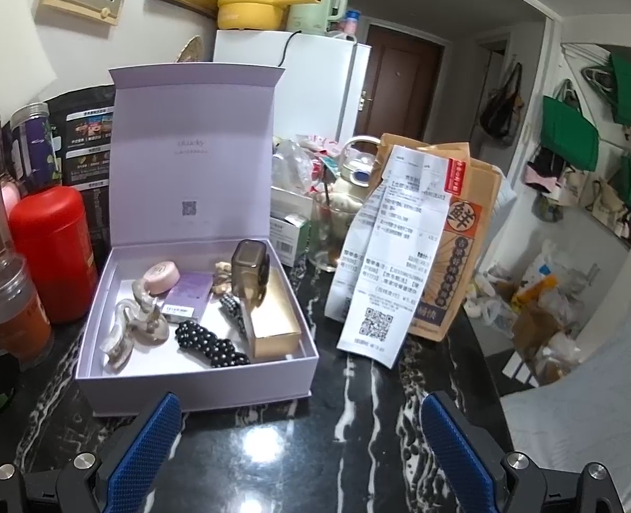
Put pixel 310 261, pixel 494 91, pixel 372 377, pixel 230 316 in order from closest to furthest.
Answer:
1. pixel 372 377
2. pixel 230 316
3. pixel 310 261
4. pixel 494 91

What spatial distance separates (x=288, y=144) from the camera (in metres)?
0.54

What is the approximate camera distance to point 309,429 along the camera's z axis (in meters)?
0.27

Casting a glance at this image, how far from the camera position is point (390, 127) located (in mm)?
3642

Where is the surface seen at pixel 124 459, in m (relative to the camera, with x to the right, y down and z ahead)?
(-0.051, 0.052, 0.061)

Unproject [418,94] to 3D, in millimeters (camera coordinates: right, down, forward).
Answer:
(1243, -1999, 3380)

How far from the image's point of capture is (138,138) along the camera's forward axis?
1.167ft

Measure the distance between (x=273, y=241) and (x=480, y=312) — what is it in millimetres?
1686

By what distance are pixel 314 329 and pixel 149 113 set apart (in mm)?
362

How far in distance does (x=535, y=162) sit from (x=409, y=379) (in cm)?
183.2

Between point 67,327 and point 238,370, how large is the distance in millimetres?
252

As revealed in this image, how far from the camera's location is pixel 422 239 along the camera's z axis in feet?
1.13

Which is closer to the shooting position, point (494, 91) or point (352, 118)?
point (352, 118)

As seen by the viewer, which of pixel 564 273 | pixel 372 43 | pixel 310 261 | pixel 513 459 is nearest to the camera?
pixel 513 459

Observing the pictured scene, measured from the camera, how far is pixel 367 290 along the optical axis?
360mm

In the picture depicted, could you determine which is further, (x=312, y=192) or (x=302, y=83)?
(x=302, y=83)

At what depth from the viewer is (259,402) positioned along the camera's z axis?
0.28m

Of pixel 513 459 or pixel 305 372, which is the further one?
pixel 305 372

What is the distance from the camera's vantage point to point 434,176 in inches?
13.02

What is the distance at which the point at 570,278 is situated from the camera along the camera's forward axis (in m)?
1.59

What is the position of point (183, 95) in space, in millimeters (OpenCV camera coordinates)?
(-172, -224, 368)

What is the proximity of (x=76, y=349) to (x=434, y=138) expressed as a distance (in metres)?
3.88

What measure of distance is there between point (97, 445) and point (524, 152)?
6.988 ft
